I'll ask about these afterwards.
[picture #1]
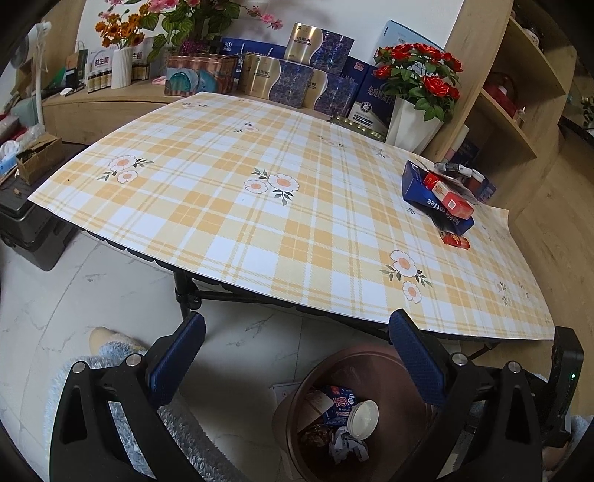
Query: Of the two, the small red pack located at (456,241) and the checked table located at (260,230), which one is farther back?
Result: small red pack
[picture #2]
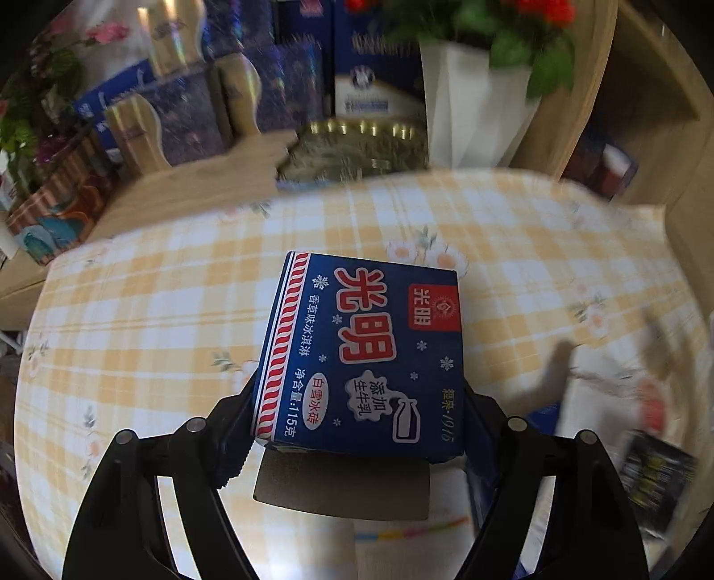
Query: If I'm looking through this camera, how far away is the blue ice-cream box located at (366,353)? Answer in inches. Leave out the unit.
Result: 4.0
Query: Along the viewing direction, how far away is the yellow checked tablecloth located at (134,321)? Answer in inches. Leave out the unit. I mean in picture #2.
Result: 7.2
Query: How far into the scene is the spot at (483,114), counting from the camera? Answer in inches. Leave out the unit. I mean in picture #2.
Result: 9.5
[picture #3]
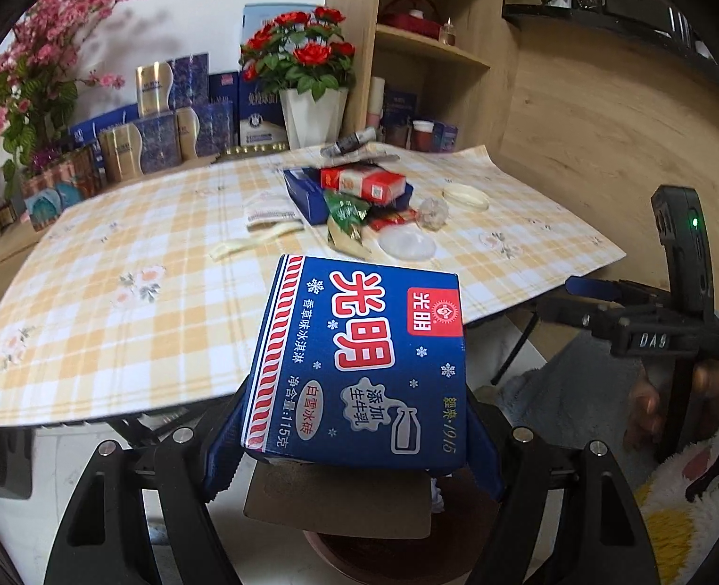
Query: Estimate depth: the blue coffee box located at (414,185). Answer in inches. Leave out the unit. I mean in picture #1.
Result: 13.1
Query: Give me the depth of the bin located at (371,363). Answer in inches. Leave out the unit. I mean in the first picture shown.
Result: 13.7
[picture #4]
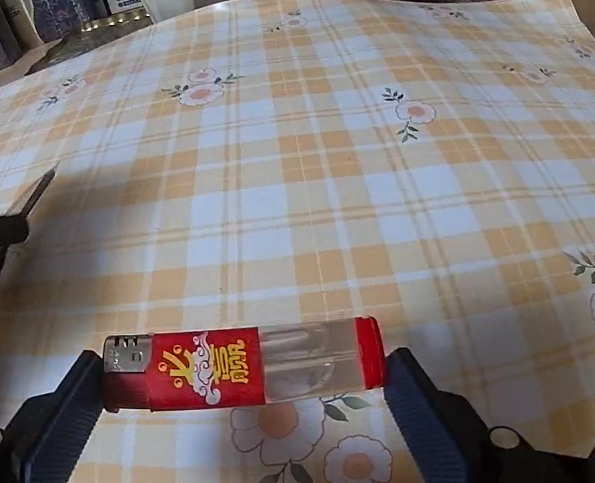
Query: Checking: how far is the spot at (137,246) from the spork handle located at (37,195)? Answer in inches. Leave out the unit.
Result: 3.8
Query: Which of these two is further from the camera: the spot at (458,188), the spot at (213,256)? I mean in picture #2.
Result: spot at (458,188)
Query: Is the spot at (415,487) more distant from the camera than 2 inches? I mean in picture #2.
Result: yes
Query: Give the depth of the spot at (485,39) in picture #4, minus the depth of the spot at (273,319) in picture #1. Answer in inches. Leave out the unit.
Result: -11.5
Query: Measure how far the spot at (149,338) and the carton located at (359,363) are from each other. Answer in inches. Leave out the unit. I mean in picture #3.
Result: 7.6
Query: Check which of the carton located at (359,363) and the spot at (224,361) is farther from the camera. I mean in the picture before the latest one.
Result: spot at (224,361)
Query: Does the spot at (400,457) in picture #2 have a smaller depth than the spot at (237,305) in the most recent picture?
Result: yes
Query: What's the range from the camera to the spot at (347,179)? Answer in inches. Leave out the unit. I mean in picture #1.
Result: 13.3
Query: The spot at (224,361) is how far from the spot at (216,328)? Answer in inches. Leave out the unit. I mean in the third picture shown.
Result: 1.4
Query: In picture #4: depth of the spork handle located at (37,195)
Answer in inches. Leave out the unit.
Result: 9.6
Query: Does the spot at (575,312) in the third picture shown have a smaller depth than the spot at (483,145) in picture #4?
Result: yes
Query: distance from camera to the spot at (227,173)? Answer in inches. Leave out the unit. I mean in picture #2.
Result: 13.7
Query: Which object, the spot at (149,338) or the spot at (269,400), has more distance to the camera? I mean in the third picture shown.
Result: spot at (149,338)
